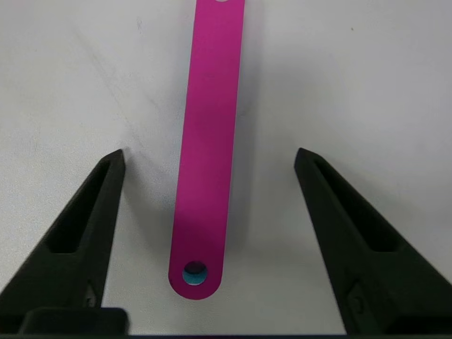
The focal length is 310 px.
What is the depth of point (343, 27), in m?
0.138
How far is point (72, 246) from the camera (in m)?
0.090
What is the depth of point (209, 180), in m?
0.112
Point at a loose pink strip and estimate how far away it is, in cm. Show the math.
Position in the image: (208, 141)
Edge pixels: (181, 146), (233, 151)
Size in the image = √((233 − 181)² + (151 − 146)²) = 52 px
Real size ≈ 1.9 cm
Distance from the camera = focal length × real size ÷ size in the image = 310 × 1.9 ÷ 52 = 11.3 cm
